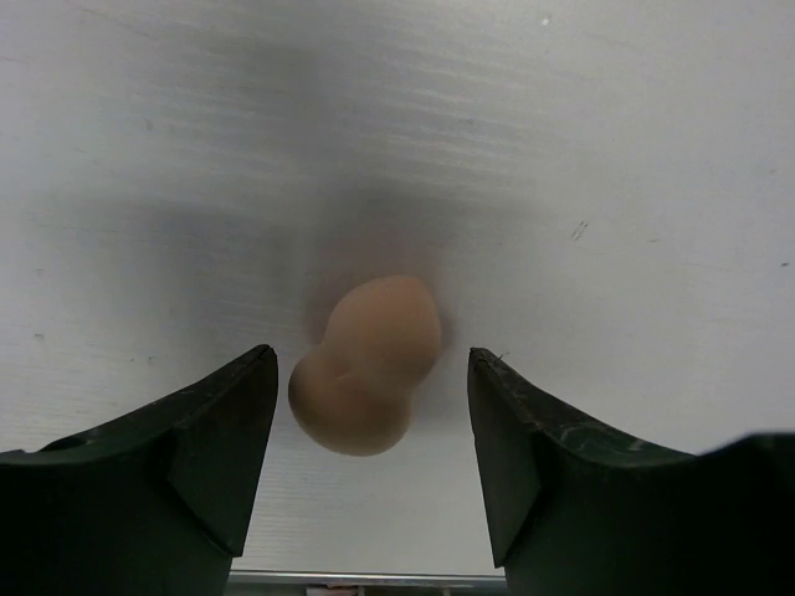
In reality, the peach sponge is 32 millimeters wide.
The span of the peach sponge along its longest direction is 56 millimeters.
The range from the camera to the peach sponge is 137 millimeters.
